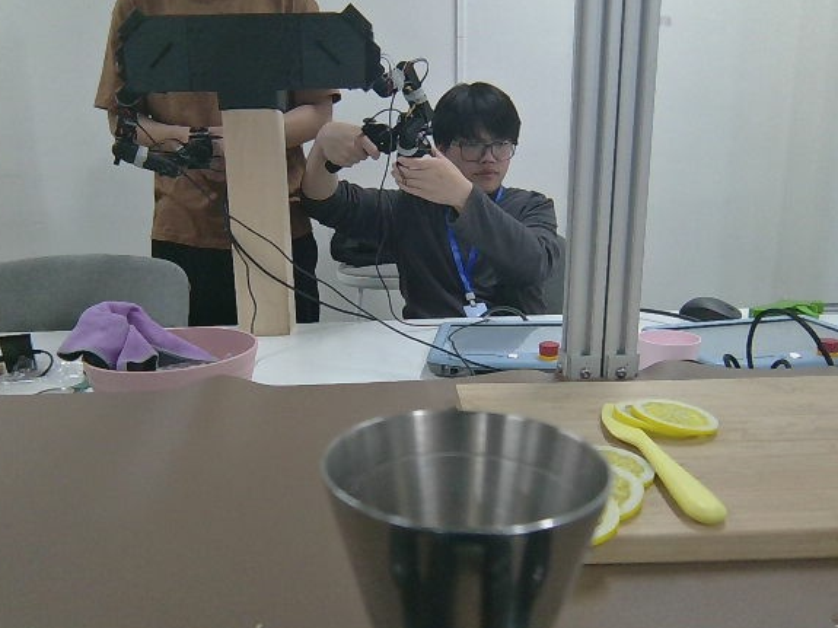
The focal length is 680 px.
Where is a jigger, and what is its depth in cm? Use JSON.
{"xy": [467, 512], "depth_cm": 16.5}
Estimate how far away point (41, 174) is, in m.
2.328
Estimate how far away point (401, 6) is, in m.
2.305
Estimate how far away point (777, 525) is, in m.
0.350
